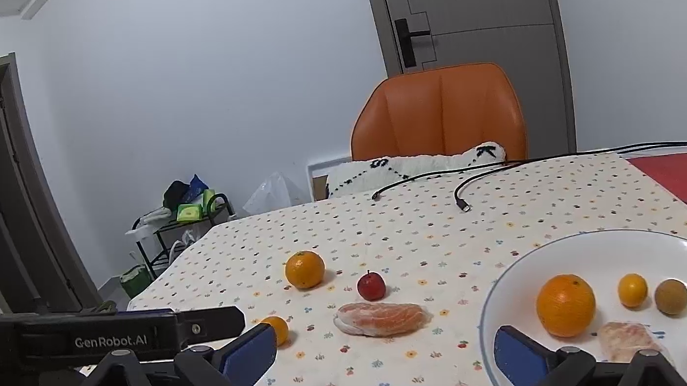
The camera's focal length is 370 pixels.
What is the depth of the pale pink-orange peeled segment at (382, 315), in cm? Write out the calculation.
True span ≈ 2.5 cm
Endpoints: (382, 303), (382, 336)
Apparent span = 336 - 303 = 33 px
Distance from the camera = focal length · true span / apparent span = 370 · 2.5 / 33 = 28.0 cm
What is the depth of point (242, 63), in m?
1.592
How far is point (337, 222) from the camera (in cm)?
50.2
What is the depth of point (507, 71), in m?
1.549
